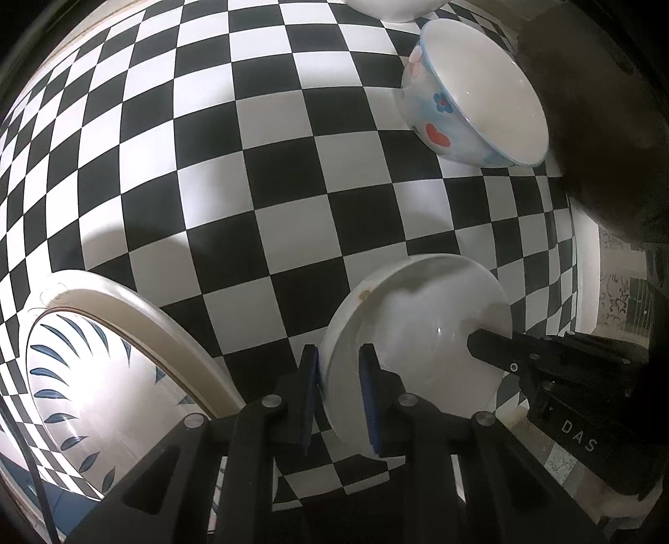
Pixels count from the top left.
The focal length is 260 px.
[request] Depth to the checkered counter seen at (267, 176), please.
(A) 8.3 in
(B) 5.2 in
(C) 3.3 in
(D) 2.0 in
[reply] B
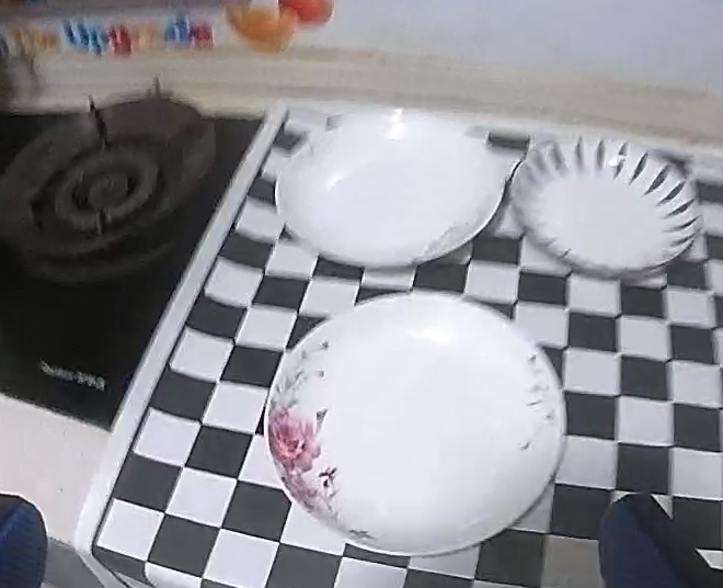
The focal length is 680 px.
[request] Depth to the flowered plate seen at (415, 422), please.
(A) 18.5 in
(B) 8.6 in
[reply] A
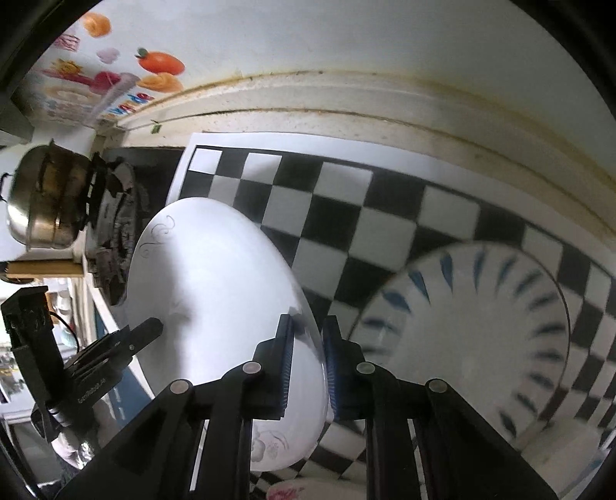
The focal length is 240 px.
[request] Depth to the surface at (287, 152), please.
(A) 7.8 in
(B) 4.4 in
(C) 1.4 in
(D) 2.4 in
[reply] A
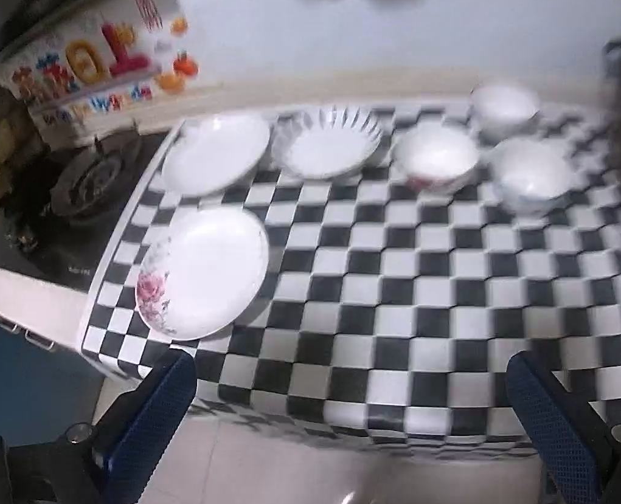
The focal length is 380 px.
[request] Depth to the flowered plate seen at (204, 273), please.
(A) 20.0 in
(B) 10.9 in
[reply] A
